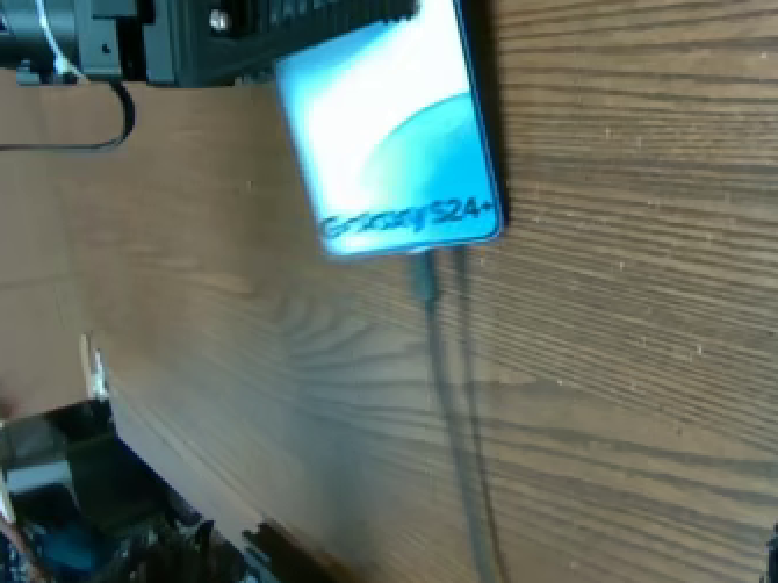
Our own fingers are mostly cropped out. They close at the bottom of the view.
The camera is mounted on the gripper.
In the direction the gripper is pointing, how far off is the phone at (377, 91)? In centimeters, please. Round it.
Estimated 22 centimeters.
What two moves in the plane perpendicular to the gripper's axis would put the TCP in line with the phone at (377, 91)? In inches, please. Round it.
Move the gripper 2 inches to the left and 1 inch up.
